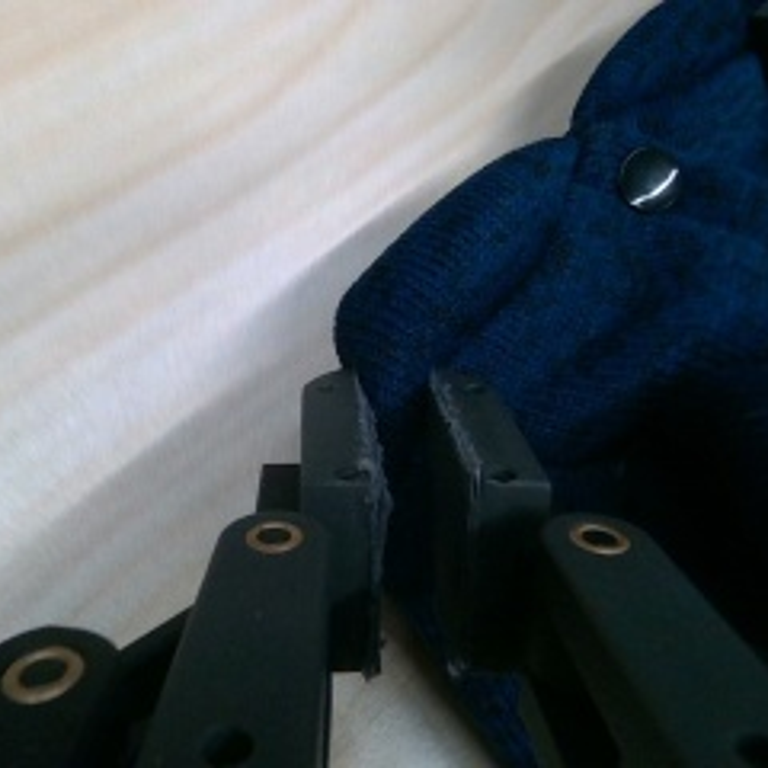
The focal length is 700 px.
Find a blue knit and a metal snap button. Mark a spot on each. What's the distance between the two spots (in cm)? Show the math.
Blue knit: at (692, 350), depth ≈ 11.2 cm
Metal snap button: at (651, 177), depth ≈ 12.8 cm
Difference across the image ≈ 3.3 cm
Depth difference = 12.8 - 11.2 = 1.6 cm
Distance = √(difference across the image² + depth difference²) = √(3.3² + 1.6²) = 3.7 cm
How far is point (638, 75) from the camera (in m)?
0.137
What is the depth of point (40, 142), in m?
0.139
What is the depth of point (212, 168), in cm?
14.5
